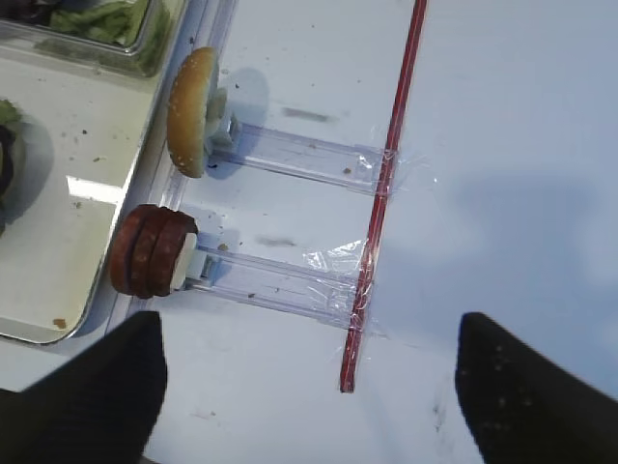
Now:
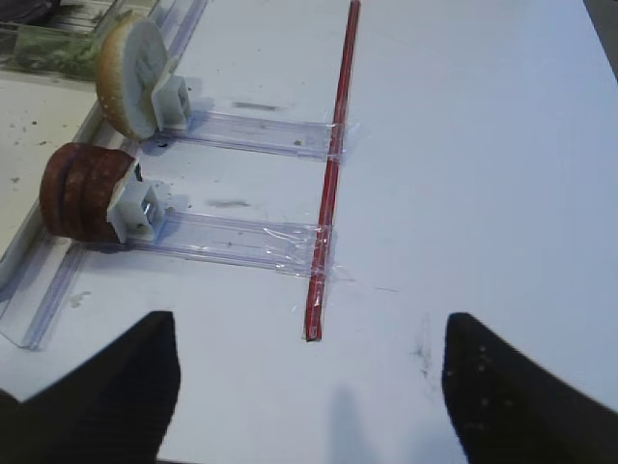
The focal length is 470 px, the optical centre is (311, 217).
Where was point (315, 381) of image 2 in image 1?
[345, 429]
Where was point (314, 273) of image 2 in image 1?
[352, 325]
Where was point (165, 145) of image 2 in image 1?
[215, 166]
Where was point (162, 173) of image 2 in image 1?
[213, 201]
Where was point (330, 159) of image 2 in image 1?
[379, 196]
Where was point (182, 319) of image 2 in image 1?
[236, 363]
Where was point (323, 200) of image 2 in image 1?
[367, 243]
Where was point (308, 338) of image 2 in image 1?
[342, 389]
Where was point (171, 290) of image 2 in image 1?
[226, 334]
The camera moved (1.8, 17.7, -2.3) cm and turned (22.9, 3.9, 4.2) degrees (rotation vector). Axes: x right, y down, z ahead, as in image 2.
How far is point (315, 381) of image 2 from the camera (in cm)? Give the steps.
Match in image 1: (345, 429)
Lens distortion: small
Corrected for the turn = (345, 429) rotated by (-22.9, -3.9, -4.2) degrees = (348, 719)
Disparity in y = 719 - 381 = 338 px
Pixels from centre = 719 - 217 = 502 px
Depth = (focal length * move down - pixels from centre * move ahead) / disparity = (470 * 17.7 - 502 * (-2.3)) / 338 = (8319 - (-1154.6)) / 338 = 9473.6 / 338 = 28.0 cm
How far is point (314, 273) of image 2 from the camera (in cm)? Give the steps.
Match in image 1: (352, 325)
Lens distortion: small
Corrected for the turn = (352, 325) rotated by (-22.9, -3.9, -4.2) degrees = (342, 552)
Disparity in y = 552 - 273 = 279 px
Pixels from centre = 552 - 217 = 335 px
Depth = (focal length * move down - pixels from centre * move ahead) / disparity = (470 * 17.7 - 335 * (-2.3)) / 279 = (8319 - (-770.5)) / 279 = 9089.5 / 279 = 32.6 cm
